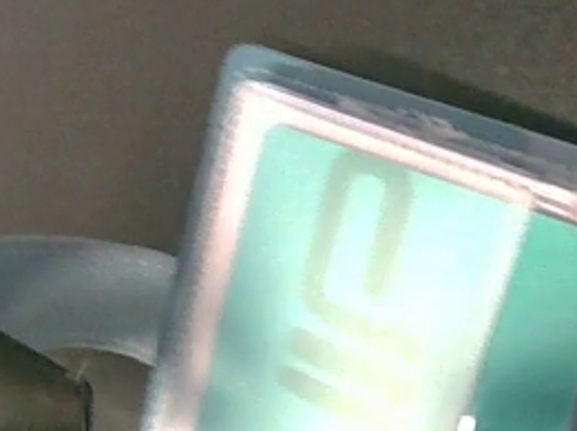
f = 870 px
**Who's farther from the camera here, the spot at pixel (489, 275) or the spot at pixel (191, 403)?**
the spot at pixel (191, 403)

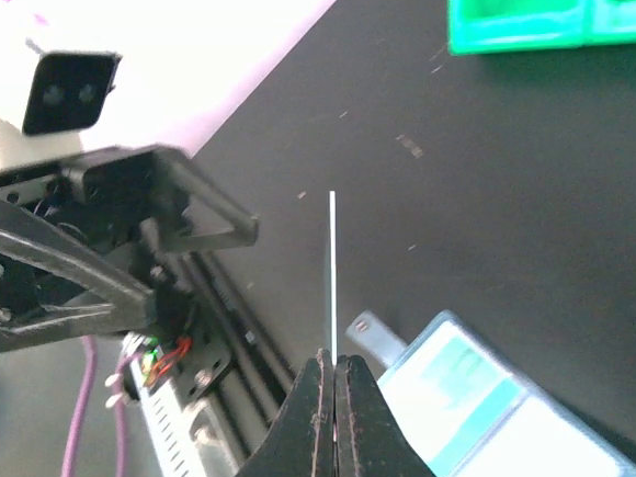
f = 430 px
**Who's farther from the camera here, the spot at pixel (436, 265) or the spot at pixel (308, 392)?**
the spot at pixel (436, 265)

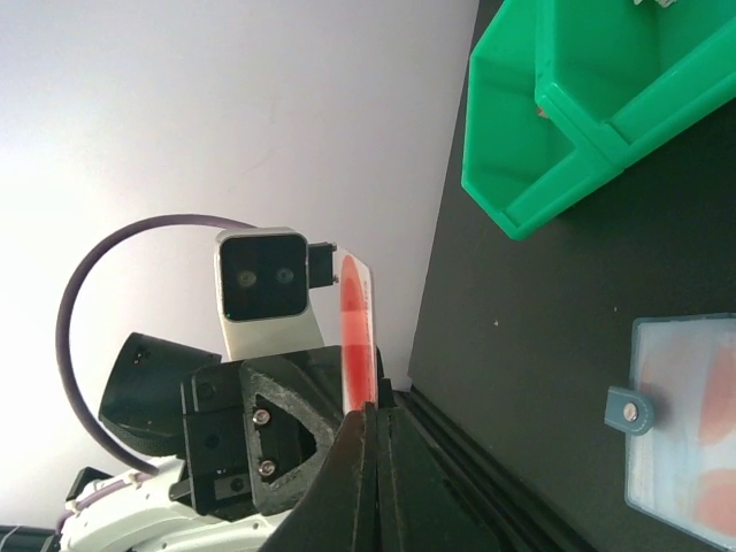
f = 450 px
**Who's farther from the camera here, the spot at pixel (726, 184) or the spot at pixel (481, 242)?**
the spot at pixel (481, 242)

